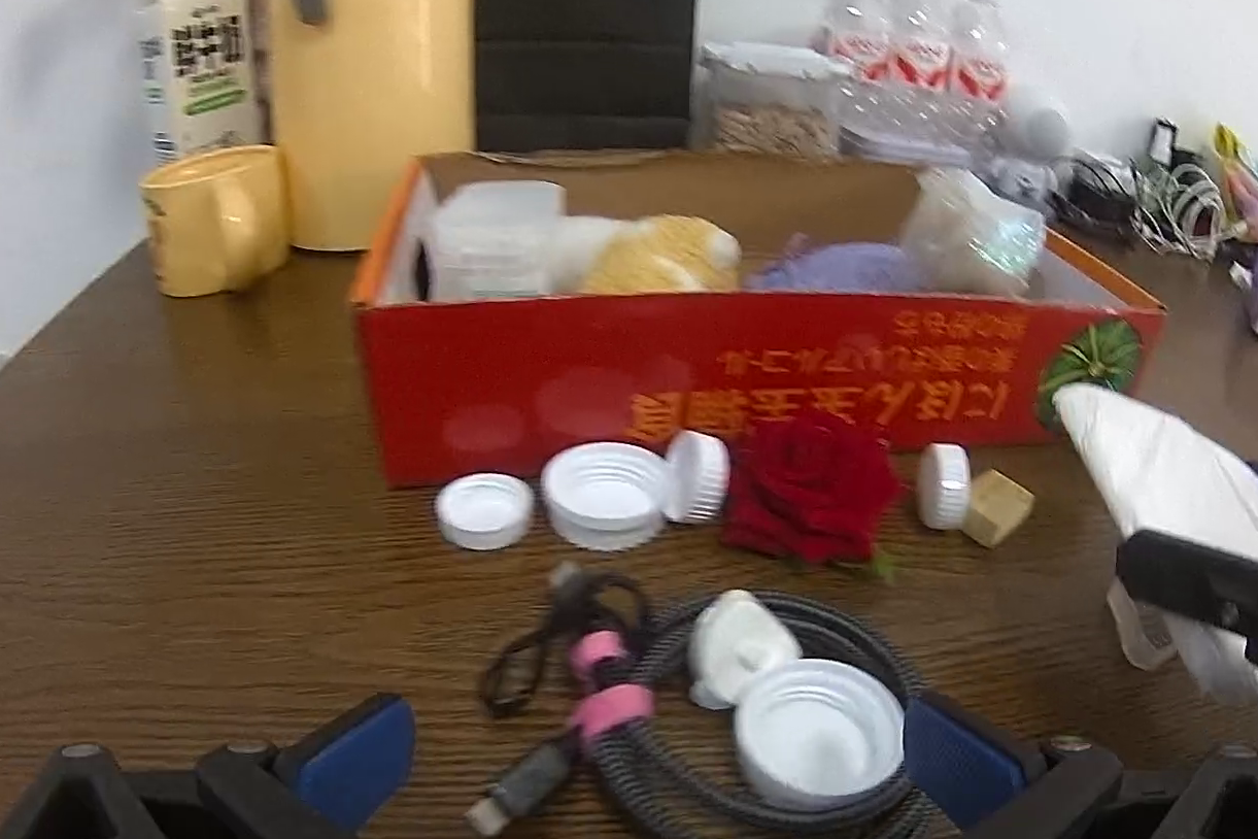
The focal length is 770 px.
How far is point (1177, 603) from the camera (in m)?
0.151
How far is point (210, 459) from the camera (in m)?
0.275
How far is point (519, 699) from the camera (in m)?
0.193
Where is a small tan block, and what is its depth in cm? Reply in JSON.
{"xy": [1000, 502], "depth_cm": 25.8}
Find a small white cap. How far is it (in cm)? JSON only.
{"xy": [485, 511], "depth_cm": 24.2}
